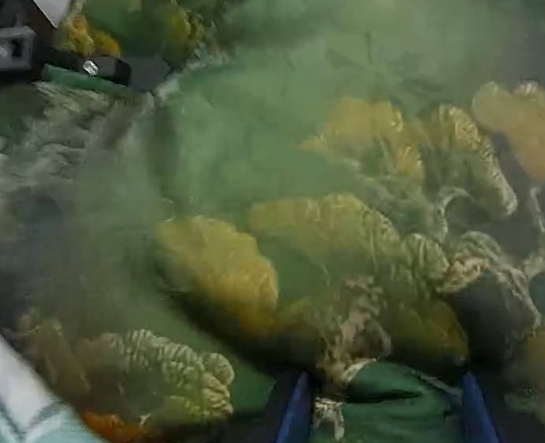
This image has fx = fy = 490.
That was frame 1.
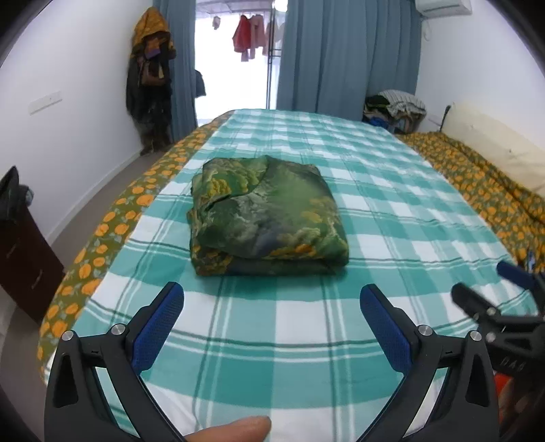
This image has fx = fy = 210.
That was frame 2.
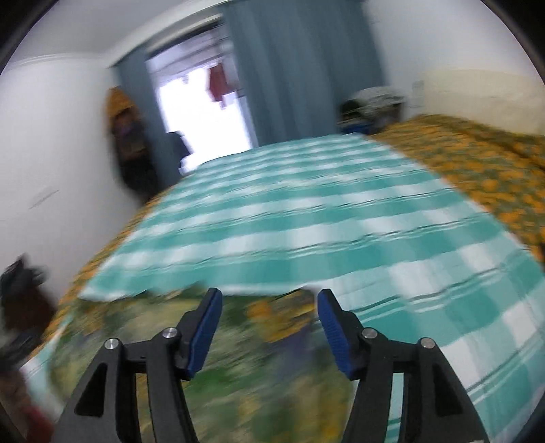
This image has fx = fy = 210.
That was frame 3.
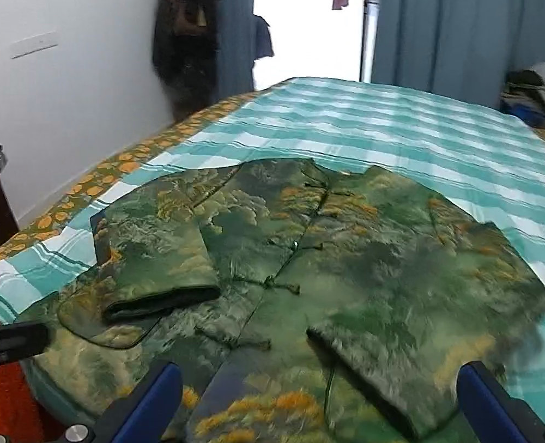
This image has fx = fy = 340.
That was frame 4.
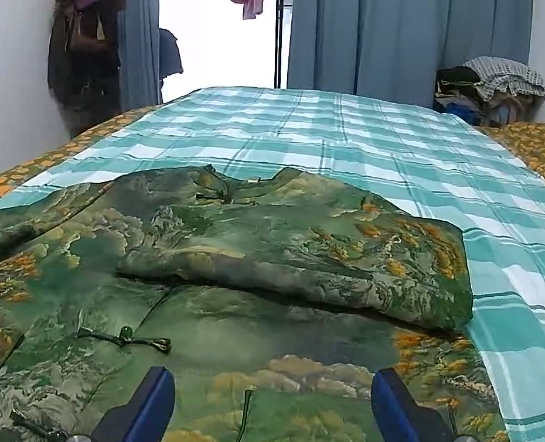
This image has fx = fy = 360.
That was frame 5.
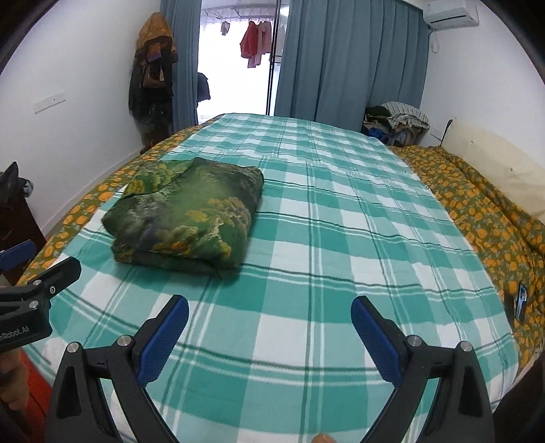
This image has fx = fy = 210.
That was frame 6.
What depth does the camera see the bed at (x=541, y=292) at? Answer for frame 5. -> 37.6 centimeters
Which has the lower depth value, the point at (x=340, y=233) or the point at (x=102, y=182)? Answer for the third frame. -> the point at (x=340, y=233)
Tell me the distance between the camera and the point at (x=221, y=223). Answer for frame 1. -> 11.0 centimeters
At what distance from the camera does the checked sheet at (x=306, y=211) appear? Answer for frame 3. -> 55.4 centimeters
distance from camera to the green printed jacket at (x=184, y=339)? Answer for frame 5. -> 24.4 centimeters
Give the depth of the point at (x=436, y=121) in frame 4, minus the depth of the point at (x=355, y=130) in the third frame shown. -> -76.8 centimeters
